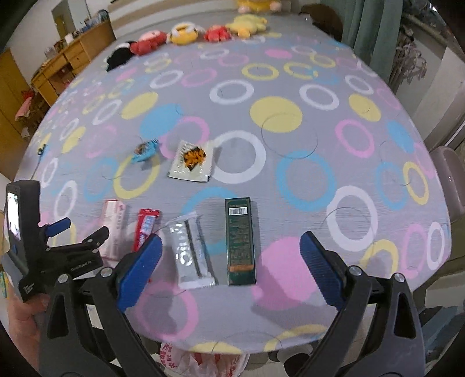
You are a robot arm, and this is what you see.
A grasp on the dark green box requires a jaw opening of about 0.034 m.
